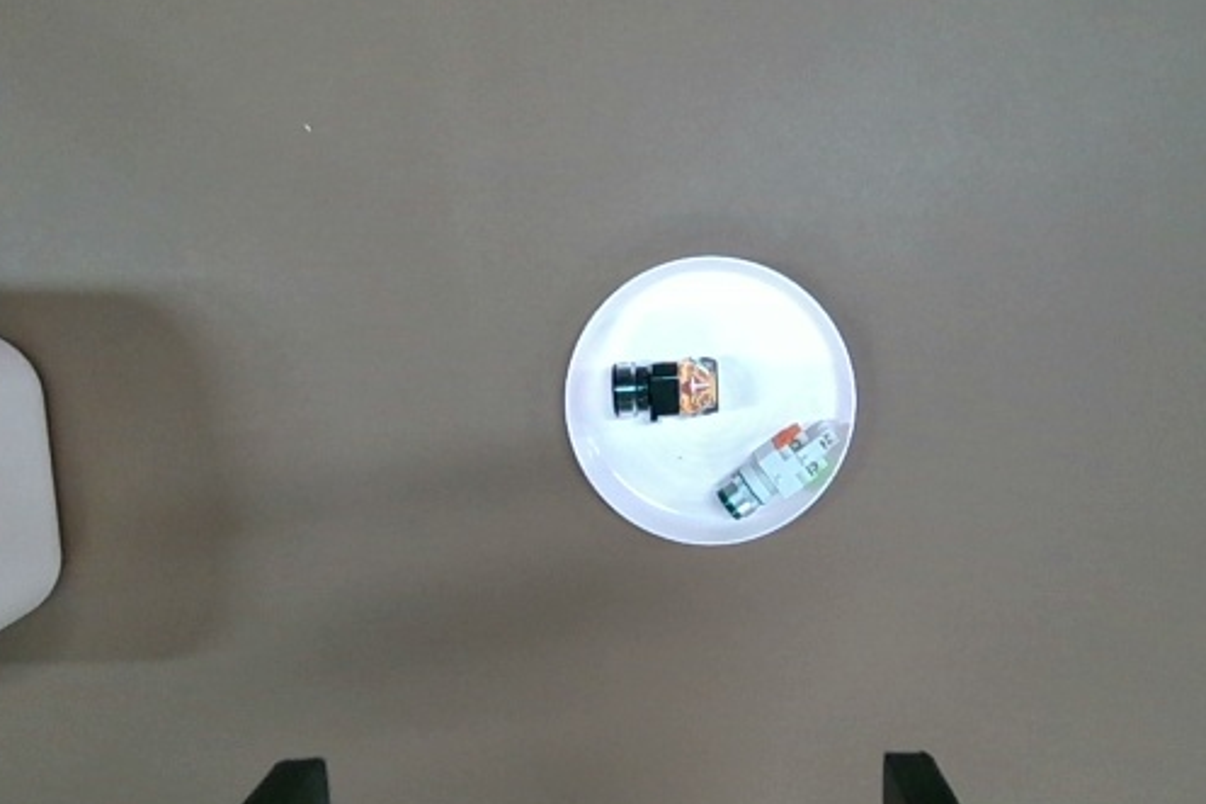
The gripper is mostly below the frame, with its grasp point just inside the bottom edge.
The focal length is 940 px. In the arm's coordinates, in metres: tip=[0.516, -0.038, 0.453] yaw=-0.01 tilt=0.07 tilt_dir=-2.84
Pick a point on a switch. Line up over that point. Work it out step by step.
Switch: pixel (668, 392)
Where the gripper would land: (689, 427)
Gap right in the image: about -0.012 m
Gap up in the image: about 0.024 m
Image right, in the arm's axes = (cos(yaw), sin(yaw)) = (cos(-0.01), sin(-0.01)) = (1.000, -0.010)
Image up, in the arm's axes = (-sin(yaw), cos(yaw)) = (0.010, 1.000)
Move = gap right * image right + gap up * image up = -0.012 * (1.000, -0.010) + 0.024 * (0.010, 1.000) = (-0.012, 0.024) m
Goal = tip + move = (0.516, -0.038) + (-0.012, 0.024) = (0.504, -0.014) m
Distance to move = sqrt((-0.012)^2 + 0.024^2) = 0.027 m
Lined up before the move (within 0.02 m)? 0.027 >= 0.02, so no
